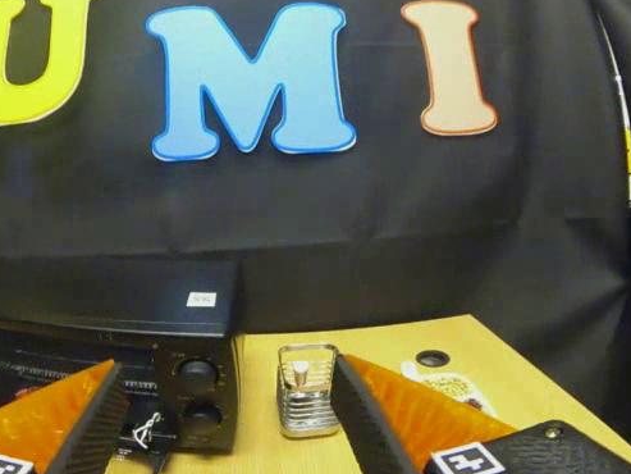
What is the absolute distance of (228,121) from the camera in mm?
638

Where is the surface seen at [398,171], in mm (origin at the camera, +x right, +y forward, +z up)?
(148, 700, 125)

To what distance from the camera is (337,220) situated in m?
0.702

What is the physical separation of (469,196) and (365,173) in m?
0.208

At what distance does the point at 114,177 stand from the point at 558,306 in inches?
37.01

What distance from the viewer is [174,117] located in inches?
24.62

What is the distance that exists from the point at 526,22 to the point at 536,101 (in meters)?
0.199

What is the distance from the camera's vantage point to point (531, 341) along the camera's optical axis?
31.01 inches

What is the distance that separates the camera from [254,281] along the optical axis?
70.2 centimetres

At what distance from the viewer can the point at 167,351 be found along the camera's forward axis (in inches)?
13.17

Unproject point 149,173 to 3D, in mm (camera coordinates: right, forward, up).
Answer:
(-278, 642, 119)

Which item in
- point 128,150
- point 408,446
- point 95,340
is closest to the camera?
point 408,446

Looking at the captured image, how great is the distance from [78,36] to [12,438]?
759mm

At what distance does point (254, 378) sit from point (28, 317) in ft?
1.088

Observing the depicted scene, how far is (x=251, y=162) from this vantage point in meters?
0.664

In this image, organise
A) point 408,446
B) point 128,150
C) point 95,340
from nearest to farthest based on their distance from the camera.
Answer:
point 408,446 → point 95,340 → point 128,150

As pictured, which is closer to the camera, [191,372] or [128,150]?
[191,372]

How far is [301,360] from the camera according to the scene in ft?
1.657

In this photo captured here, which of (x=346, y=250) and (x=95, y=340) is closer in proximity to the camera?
(x=95, y=340)

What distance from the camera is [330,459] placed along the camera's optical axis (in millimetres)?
394

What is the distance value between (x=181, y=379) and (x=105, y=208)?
441mm

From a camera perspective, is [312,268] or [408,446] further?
[312,268]

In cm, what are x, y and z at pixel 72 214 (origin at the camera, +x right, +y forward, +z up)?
(-42.6, 63.5, 3.8)
